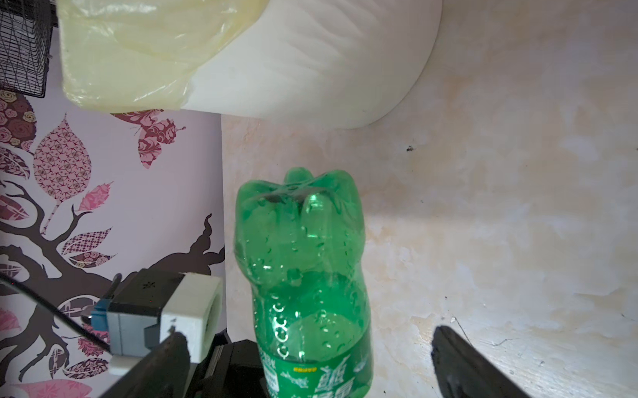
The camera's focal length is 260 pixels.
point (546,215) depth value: 22.4 cm
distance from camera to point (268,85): 20.1 cm
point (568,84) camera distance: 21.2 cm
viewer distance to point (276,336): 11.1 cm
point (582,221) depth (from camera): 20.9 cm
